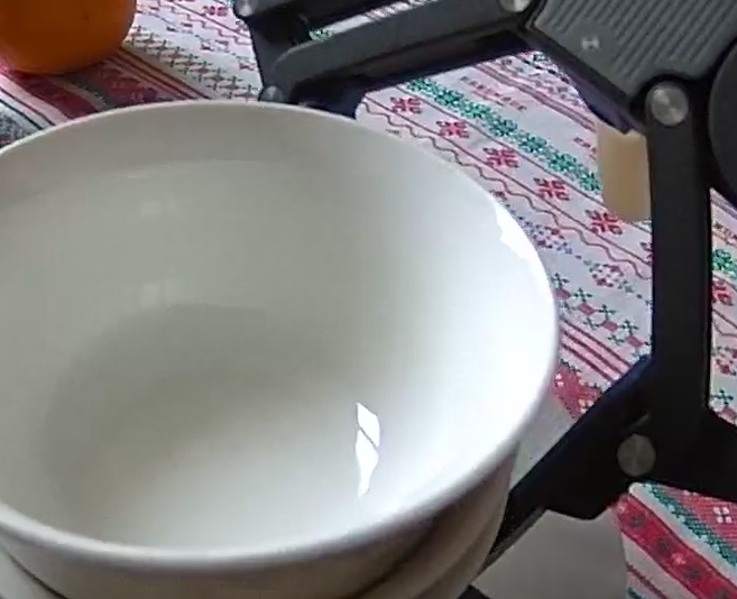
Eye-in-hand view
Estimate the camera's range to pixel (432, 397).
6.0 in.

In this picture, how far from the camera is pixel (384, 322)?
6.4 in.

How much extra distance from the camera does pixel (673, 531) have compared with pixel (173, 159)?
3.2 in.

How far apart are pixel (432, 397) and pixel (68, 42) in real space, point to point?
11.8 in.

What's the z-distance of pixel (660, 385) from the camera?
5.6 in.

